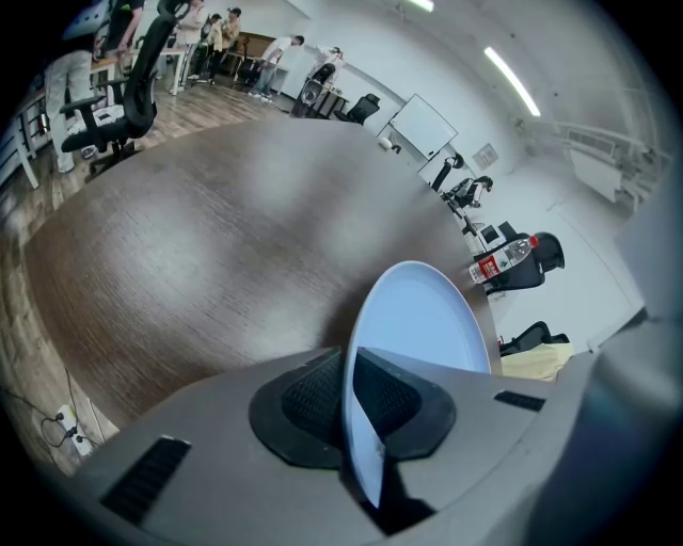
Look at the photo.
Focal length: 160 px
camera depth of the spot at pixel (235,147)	149 mm
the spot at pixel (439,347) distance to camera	168 mm
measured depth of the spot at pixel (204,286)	84 mm
